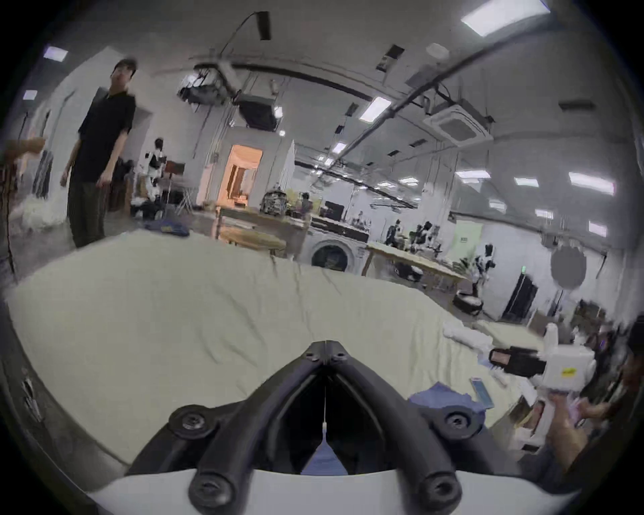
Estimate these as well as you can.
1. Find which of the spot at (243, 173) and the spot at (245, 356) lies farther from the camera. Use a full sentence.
From the camera's viewpoint, the farther of the spot at (243, 173) and the spot at (245, 356) is the spot at (243, 173).
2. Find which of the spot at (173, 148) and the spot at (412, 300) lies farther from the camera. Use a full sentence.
From the camera's viewpoint, the farther of the spot at (173, 148) and the spot at (412, 300) is the spot at (173, 148).
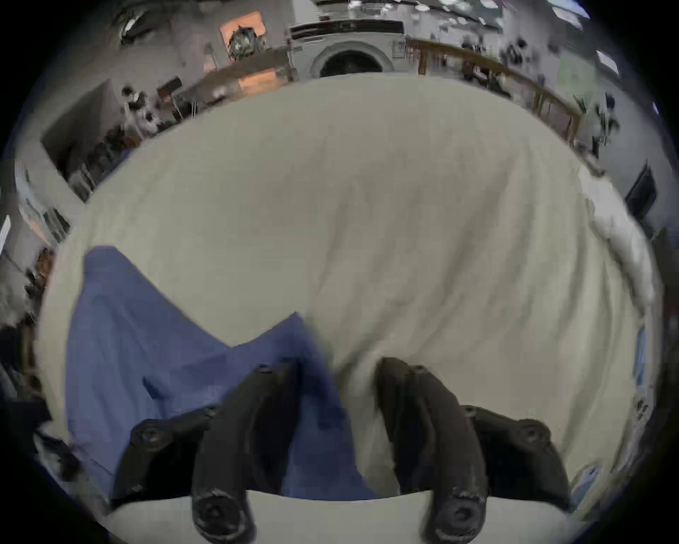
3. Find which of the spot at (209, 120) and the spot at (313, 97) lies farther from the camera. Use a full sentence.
From the camera's viewpoint, the farther of the spot at (209, 120) and the spot at (313, 97) is the spot at (209, 120).
